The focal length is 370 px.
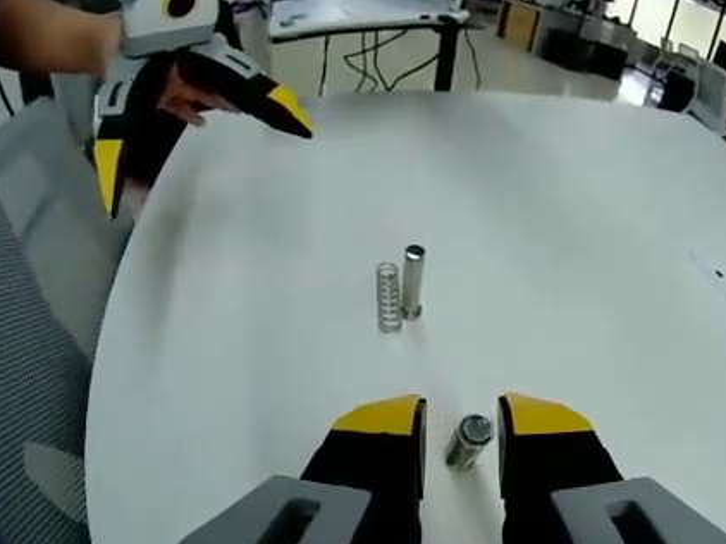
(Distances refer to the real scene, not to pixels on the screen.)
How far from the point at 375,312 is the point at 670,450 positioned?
22.4 cm

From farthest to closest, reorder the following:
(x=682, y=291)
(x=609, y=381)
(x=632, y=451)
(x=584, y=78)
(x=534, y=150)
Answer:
(x=584, y=78) > (x=534, y=150) > (x=682, y=291) > (x=609, y=381) > (x=632, y=451)

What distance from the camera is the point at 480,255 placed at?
285mm

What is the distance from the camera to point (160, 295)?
10.38 inches

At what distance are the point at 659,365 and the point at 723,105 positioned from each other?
238.1 centimetres

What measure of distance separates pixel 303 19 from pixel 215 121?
20.3 cm

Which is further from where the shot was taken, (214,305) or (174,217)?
(174,217)

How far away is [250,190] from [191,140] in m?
0.186

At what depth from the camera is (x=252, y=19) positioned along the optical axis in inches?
65.39

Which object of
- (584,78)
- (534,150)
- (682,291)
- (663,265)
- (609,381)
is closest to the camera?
(609,381)

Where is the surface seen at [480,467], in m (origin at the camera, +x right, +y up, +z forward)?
(0.058, -0.108, 0.172)

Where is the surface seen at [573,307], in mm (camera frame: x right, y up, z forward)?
(157, -30, 242)

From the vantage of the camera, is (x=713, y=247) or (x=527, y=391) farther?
(x=713, y=247)

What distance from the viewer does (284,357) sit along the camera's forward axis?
228 mm

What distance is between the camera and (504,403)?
3.81 inches

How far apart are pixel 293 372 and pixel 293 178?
0.221 meters

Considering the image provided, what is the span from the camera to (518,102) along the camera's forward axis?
551 mm

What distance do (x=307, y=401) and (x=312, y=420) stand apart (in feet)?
0.041

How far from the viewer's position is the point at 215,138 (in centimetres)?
45.2

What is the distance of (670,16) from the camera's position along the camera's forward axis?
293.3 cm

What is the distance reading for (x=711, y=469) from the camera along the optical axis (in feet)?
0.425

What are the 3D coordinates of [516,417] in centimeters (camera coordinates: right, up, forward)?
(3.9, -4.0, 8.7)

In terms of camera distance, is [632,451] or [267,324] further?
[267,324]
